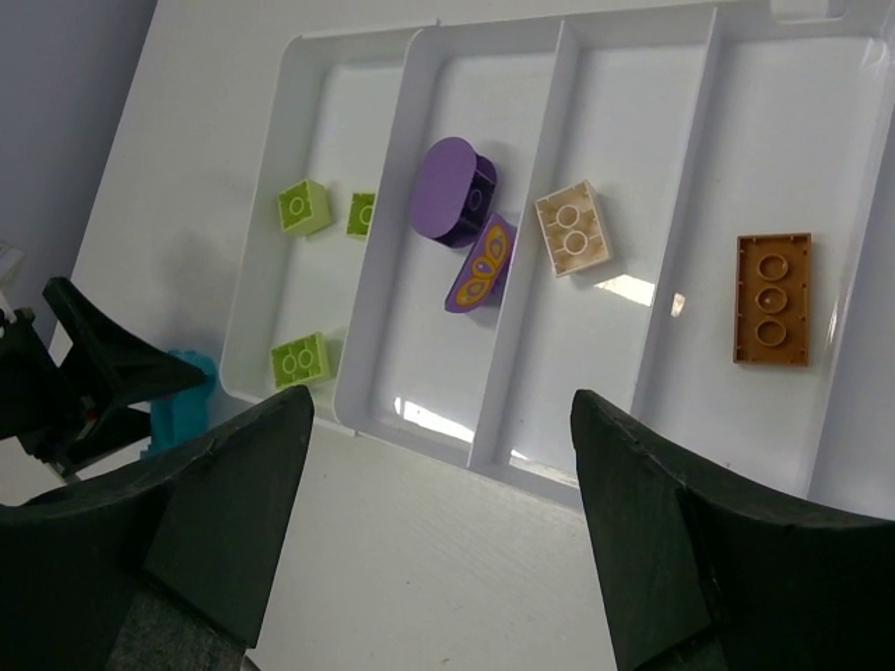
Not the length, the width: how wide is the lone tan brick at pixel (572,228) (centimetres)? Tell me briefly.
The lone tan brick at pixel (572,228) measures 3.2 centimetres across.

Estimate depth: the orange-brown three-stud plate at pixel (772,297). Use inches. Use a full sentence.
Along the camera's viewing axis, the orange-brown three-stud plate at pixel (772,297) is 10.4 inches out.

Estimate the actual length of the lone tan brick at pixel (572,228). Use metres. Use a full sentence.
The real-world length of the lone tan brick at pixel (572,228) comes to approximately 0.046 metres.

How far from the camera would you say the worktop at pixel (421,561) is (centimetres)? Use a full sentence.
Along the camera's viewing axis, the worktop at pixel (421,561) is 36.0 centimetres out.

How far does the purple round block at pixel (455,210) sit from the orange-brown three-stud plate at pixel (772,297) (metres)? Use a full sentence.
distance from the orange-brown three-stud plate at pixel (772,297) to the purple round block at pixel (455,210) is roughly 0.176 metres

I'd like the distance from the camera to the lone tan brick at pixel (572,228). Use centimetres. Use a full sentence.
Looking through the camera, the lone tan brick at pixel (572,228) is about 30.5 centimetres away.

